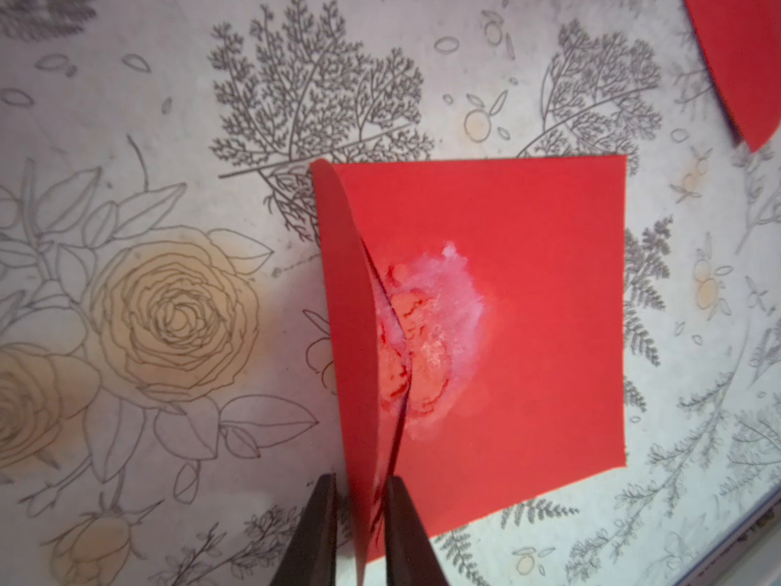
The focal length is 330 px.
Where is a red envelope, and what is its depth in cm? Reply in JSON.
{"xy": [472, 254], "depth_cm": 10.3}
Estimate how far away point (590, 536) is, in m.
0.129
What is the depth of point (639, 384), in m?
0.130
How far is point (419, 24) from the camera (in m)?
0.094
